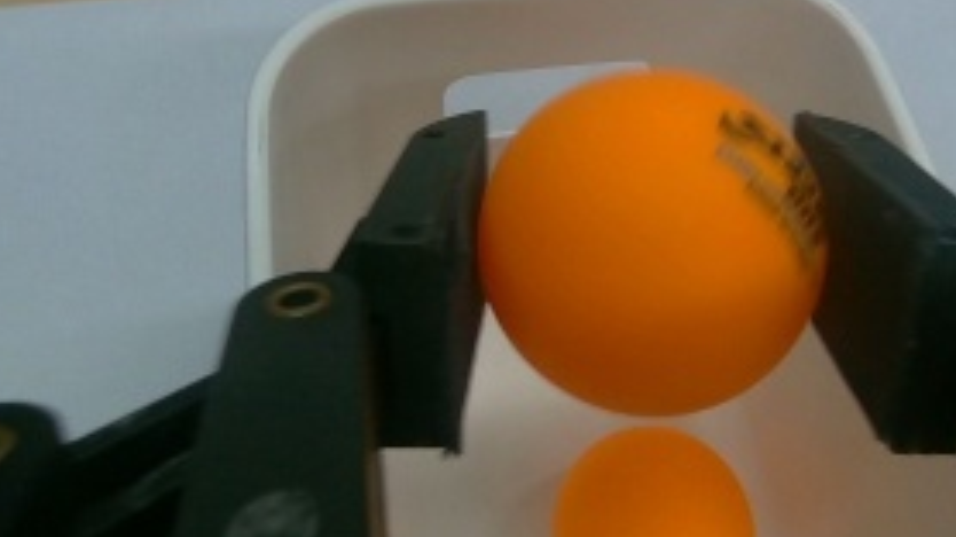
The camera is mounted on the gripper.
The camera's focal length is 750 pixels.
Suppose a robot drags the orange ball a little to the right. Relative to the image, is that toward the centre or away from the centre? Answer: away from the centre
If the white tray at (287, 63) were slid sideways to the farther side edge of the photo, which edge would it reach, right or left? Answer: right
